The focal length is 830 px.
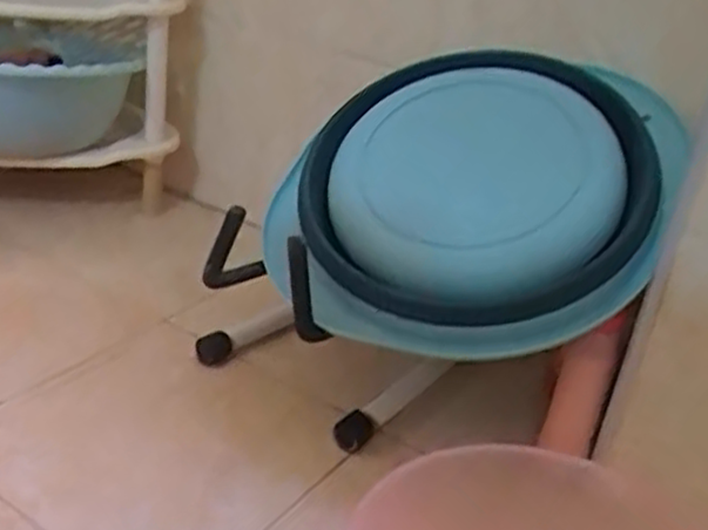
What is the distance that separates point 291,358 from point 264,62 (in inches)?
17.05

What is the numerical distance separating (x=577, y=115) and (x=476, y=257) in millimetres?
178

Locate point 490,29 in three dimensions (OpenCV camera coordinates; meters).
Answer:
(0.157, -0.272, 0.958)

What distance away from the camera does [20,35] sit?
1267 millimetres

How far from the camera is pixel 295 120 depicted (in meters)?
1.116

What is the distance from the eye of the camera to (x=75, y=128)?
1182mm

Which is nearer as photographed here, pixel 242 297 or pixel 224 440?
pixel 224 440

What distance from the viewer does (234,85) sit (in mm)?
1156

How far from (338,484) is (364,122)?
1.209 feet

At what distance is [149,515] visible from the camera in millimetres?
742

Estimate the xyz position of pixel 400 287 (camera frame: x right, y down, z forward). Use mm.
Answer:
(42, 21, 743)

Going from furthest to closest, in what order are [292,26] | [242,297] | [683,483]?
[292,26] > [242,297] > [683,483]

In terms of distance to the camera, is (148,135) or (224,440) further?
(148,135)

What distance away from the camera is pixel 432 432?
3.203ft

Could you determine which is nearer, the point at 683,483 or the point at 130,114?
the point at 683,483

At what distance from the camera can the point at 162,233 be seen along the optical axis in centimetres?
117.3

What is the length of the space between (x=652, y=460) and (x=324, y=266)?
36.7 centimetres

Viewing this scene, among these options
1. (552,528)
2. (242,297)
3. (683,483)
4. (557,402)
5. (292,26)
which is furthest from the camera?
(292,26)

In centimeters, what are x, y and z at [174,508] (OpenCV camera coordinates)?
(-16.1, 21.9, 74.7)

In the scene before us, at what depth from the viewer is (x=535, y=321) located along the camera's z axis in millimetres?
709

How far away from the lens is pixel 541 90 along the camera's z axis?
829 millimetres

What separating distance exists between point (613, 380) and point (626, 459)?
0.097 meters

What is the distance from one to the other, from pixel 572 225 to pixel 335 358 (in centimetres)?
28.3
